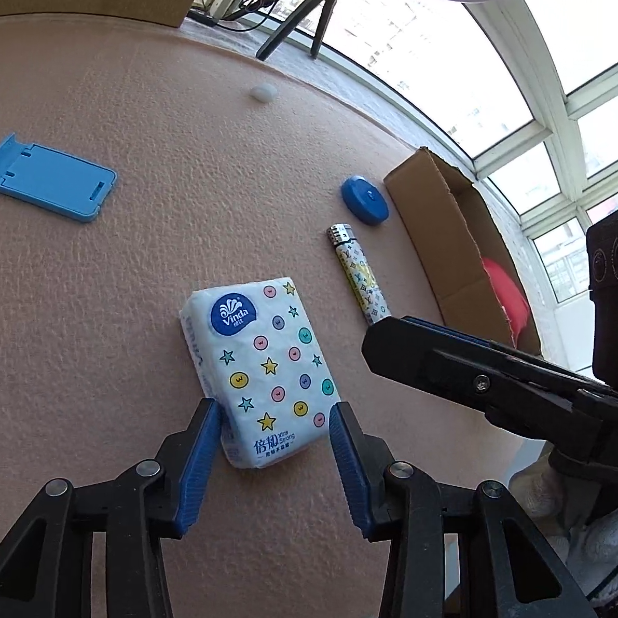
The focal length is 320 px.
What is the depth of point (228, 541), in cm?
11.7
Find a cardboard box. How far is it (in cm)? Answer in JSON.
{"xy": [445, 228], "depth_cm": 26.5}
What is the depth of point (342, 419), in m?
0.103
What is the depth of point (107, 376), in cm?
11.7
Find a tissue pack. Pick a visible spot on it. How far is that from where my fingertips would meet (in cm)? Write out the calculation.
Where the fingertips would meet: pixel (275, 406), depth ~ 13.1 cm
Tissue pack: pixel (263, 374), depth ~ 12.6 cm
Forward = object depth - fingertip depth = 12.6 - 13.1 = -0.5 cm
Right of the fingertips ~ -0.5 cm
Down from the fingertips ~ -1.4 cm
Distance = sqrt(forward**2 + right**2 + down**2) = sqrt((-0.5)**2 + (-0.5)**2 + (-1.4)**2) = 1.6 cm
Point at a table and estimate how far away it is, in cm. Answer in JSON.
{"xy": [15, 307], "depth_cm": 10.2}
